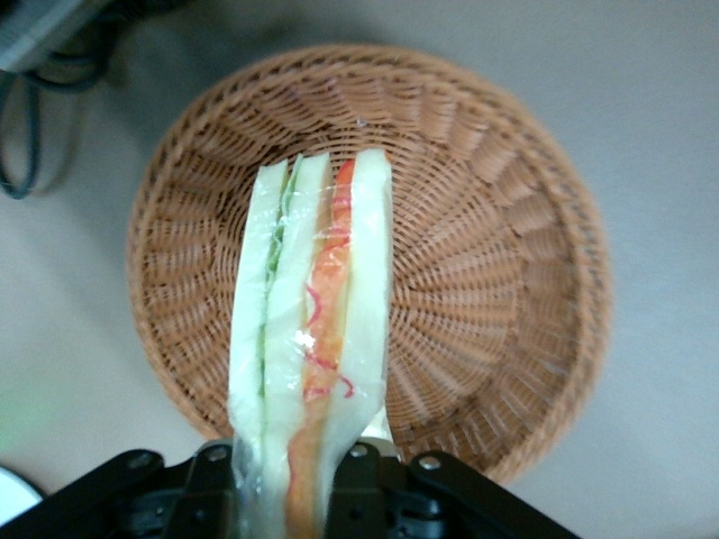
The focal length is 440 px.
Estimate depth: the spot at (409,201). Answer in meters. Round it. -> Around 0.27 m.
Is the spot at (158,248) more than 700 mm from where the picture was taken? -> No.
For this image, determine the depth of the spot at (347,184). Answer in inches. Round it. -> Around 6 in.
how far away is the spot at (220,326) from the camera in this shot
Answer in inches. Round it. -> Around 13 in.
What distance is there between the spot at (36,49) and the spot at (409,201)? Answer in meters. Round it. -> Around 0.22 m.
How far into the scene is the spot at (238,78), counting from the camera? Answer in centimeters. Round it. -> Around 23 cm.
